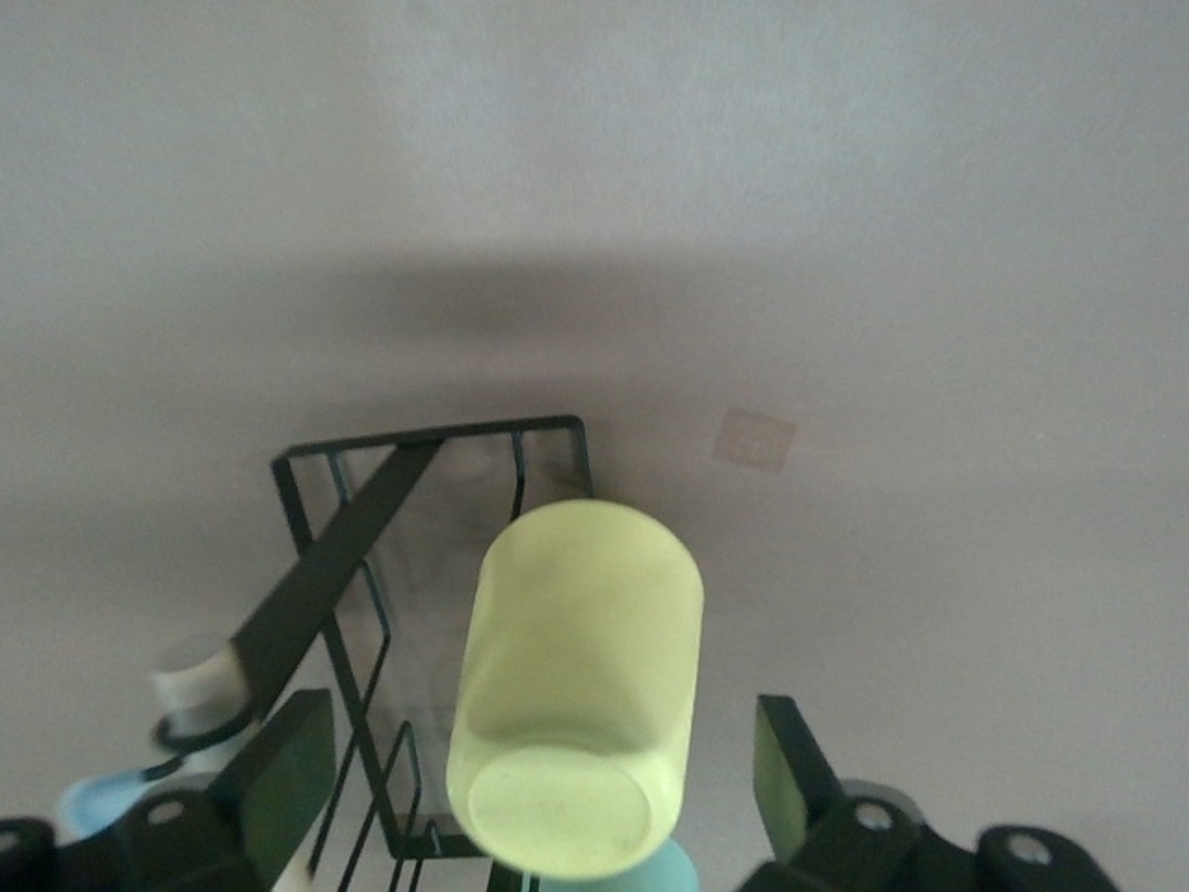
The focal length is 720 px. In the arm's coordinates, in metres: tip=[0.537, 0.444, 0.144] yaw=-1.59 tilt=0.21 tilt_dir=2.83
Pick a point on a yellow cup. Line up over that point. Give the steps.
Yellow cup: at (580, 664)
Going straight down, the gripper lands at: (557, 677)
Error right in the picture ≈ 0.006 m
Error up in the picture ≈ 0.001 m
Picture right, in the arm's axes = (cos(yaw), sin(yaw)) = (cos(-1.59), sin(-1.59)) = (-0.019, -1.000)
Picture up, in the arm's axes = (-sin(yaw), cos(yaw)) = (1.000, -0.019)
Move = error right · picture right + error up · picture up = 0.006 · (-0.019, -1.000) + 0.001 · (1.000, -0.019) = (0.001, -0.006) m
Goal = tip + move = (0.537, 0.444) + (0.001, -0.006) = (0.538, 0.438) m
Length of the move = √(0.001² + (-0.006)²) = 0.006 m
Already lined up (within 0.02 m)? 0.006 < 0.02, so yes
